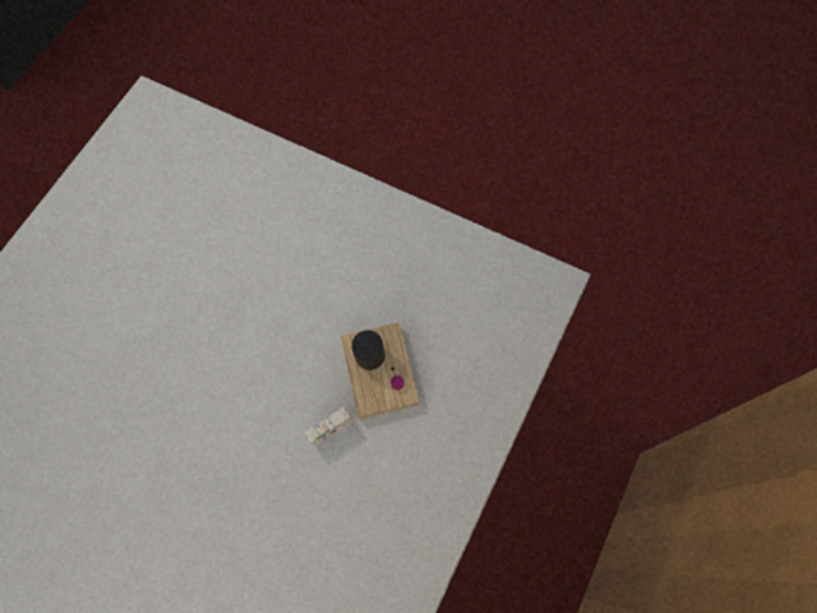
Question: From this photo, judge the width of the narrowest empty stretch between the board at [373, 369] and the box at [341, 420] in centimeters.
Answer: 0.9 centimeters.

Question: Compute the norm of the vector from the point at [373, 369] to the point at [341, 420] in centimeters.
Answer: 8.0 centimeters.

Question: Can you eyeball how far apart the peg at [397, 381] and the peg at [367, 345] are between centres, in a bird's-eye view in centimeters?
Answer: 5.2 centimeters.

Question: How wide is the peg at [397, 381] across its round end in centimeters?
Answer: 1.7 centimeters.

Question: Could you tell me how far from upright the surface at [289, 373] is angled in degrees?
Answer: 90°.

